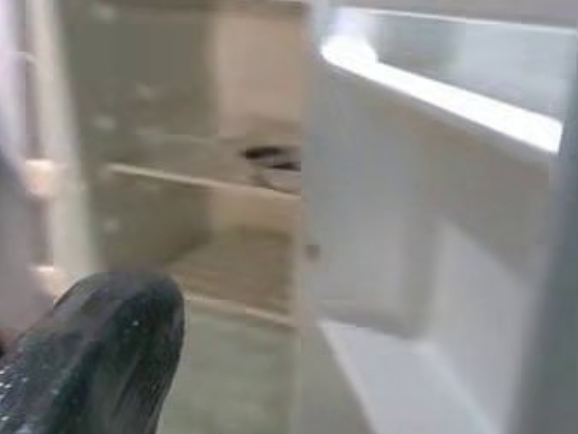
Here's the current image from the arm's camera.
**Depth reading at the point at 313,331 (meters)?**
Roughly 0.548 m.

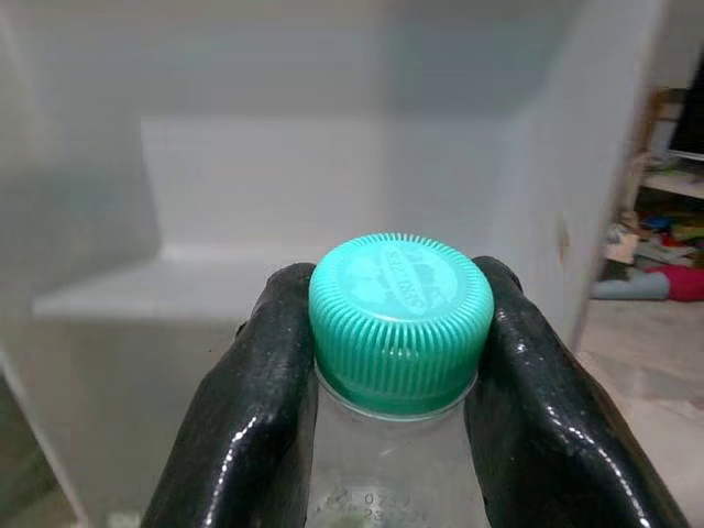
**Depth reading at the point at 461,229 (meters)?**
Roughly 0.290 m.

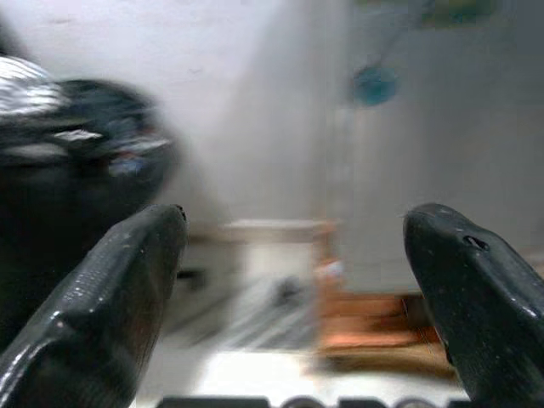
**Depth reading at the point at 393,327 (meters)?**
Roughly 0.896 m.

